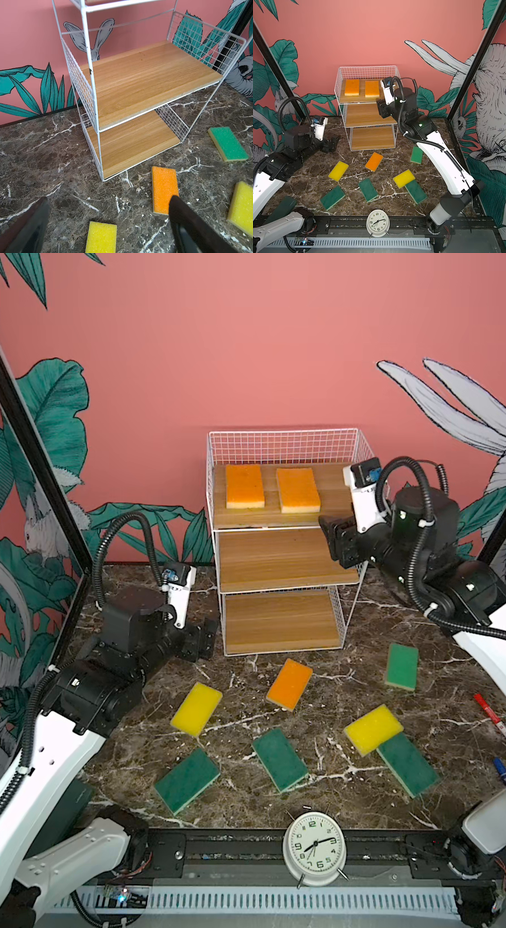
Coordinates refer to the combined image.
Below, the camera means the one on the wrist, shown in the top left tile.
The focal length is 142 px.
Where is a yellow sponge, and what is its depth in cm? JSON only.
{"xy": [101, 237], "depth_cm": 33.6}
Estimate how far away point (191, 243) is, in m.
0.078
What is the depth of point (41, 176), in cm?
44.7
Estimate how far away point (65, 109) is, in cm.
61.5
